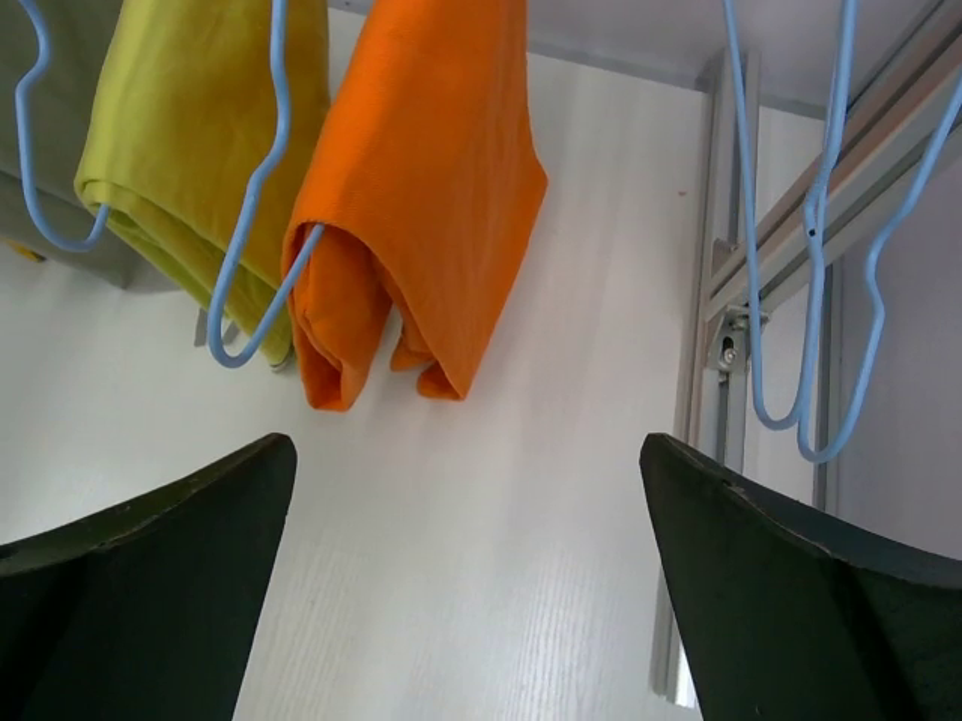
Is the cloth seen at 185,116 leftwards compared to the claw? yes
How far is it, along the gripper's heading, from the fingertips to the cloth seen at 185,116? 17.4 centimeters
